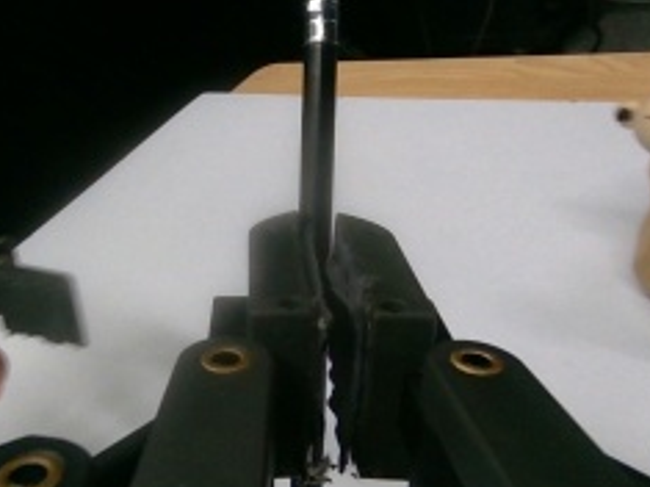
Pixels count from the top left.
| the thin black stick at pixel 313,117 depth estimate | 9.5 cm |
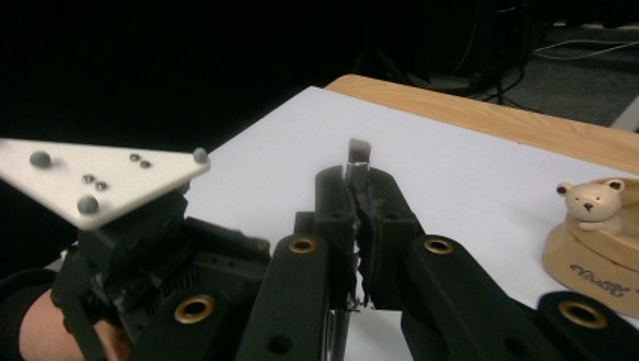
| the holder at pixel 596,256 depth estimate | 22.5 cm |
